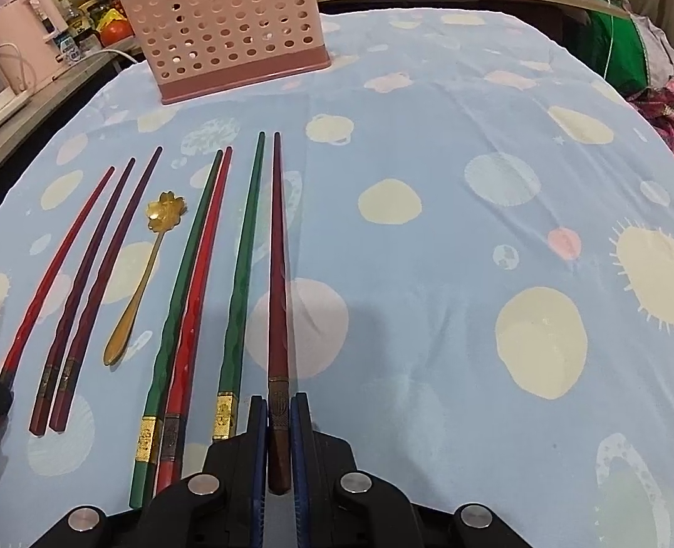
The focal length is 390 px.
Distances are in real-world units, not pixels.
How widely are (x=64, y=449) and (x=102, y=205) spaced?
191mm

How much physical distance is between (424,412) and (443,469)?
0.074 ft

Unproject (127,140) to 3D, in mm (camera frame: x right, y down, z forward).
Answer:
(-194, -133, 317)

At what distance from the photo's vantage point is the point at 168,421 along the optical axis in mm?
136

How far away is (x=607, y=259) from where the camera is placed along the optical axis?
161 mm

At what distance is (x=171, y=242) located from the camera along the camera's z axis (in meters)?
0.212

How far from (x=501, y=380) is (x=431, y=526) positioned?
82mm

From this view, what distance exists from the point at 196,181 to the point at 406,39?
0.987 ft

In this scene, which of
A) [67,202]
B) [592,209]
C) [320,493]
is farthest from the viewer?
[67,202]

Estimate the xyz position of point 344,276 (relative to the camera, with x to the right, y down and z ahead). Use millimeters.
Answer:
(4, 1, 177)

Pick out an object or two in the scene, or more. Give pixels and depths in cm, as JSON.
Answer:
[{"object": "dark brown chopstick", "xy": [277, 267], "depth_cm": 18.4}, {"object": "pink perforated holder", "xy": [224, 26], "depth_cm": 30.6}]

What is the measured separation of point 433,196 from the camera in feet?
0.665

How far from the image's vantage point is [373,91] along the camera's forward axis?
289 millimetres

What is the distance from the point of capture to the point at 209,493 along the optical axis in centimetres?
6.4

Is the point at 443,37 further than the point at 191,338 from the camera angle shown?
Yes

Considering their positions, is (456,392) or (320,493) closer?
(320,493)

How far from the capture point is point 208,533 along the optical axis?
0.058 m

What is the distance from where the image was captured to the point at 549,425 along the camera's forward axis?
0.120 m
